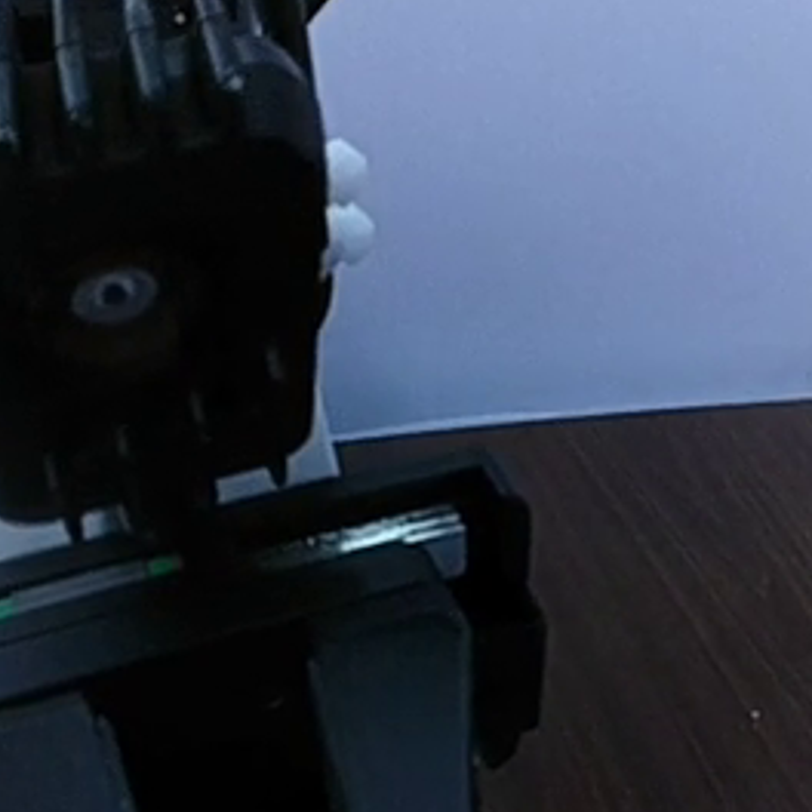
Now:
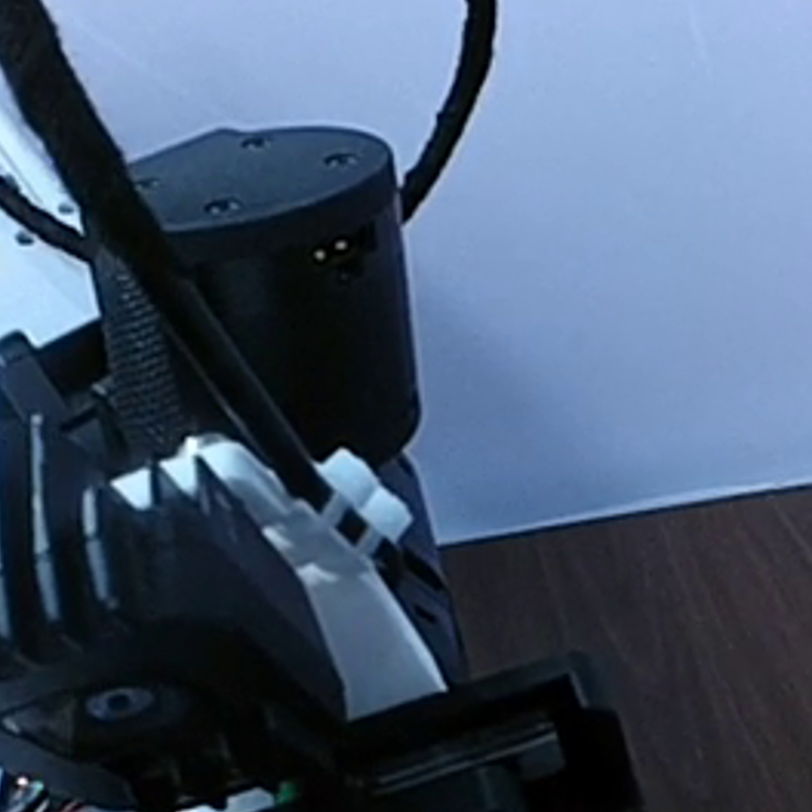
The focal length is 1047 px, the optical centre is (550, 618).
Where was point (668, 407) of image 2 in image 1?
[464, 326]
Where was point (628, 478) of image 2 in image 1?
[417, 396]
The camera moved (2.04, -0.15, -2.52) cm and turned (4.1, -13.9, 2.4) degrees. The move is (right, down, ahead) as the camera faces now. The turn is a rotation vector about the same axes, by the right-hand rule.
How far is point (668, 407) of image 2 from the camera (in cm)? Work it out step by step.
Same point in image 1: (464, 326)
Lens distortion: too large to triangulate
Depth by eye ≈ 73.5 cm
